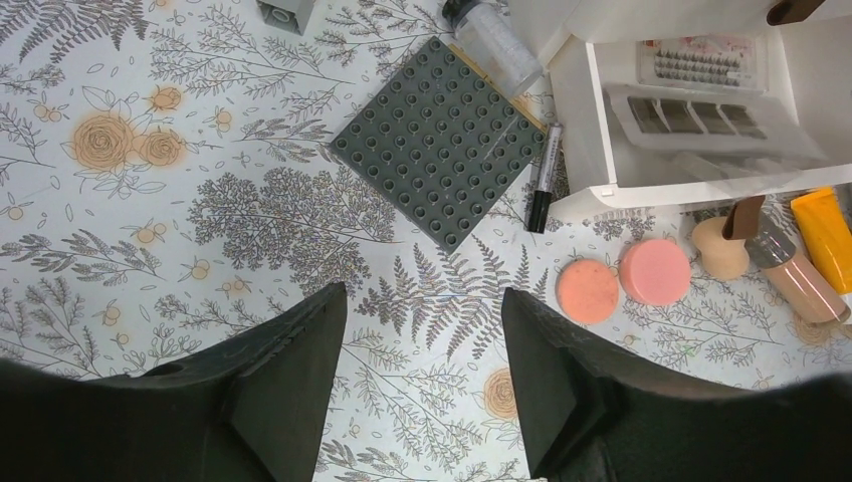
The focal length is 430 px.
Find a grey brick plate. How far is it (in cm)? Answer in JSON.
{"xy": [442, 151], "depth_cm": 34.0}
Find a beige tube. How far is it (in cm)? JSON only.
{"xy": [794, 276], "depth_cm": 35.6}
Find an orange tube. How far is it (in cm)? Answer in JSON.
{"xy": [829, 236], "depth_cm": 37.6}
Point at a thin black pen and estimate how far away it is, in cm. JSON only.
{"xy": [543, 186], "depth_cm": 34.4}
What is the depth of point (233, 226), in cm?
32.7
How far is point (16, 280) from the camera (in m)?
0.304
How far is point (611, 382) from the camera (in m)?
0.070
